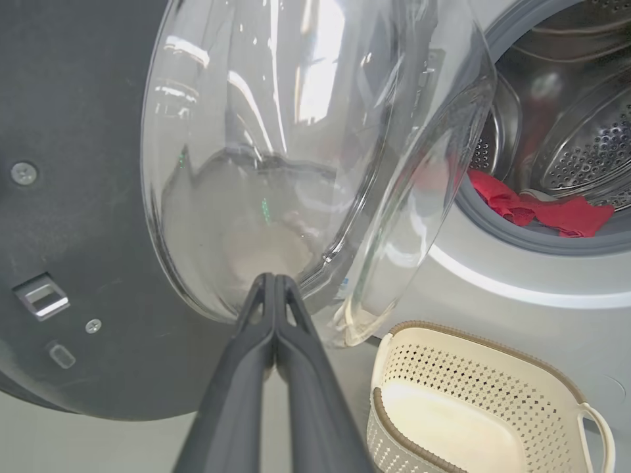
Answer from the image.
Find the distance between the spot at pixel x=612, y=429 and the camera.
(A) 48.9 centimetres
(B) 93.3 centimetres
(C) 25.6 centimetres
(A)

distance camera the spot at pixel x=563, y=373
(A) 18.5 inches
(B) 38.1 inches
(A)

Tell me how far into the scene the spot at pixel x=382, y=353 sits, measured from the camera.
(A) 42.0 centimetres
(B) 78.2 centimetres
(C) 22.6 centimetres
(A)

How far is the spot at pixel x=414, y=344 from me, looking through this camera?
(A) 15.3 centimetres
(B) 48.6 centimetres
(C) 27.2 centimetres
(B)

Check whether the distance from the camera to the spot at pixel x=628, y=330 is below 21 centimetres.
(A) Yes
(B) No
(B)

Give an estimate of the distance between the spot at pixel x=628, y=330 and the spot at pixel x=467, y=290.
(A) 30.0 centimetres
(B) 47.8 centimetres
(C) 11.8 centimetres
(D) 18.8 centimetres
(D)

